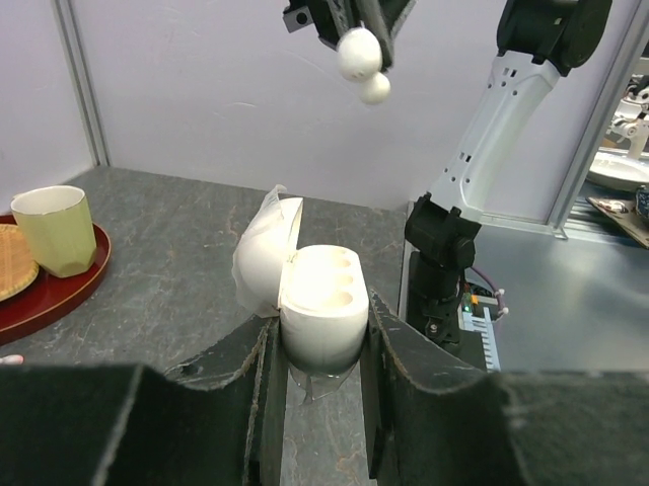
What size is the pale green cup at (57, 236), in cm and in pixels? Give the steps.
True span: about 12.5 cm
Endpoints: (45, 187), (67, 276)
Apparent span = sqrt((67 - 45)^2 + (276 - 187)^2) = 92 px
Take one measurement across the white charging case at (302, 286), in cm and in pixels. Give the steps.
True span: about 5.0 cm
Endpoints: (246, 230), (361, 345)
Apparent span = sqrt((361 - 246)^2 + (345 - 230)^2) = 163 px
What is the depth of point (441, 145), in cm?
76.7
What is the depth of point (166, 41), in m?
0.774
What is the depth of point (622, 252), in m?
0.741
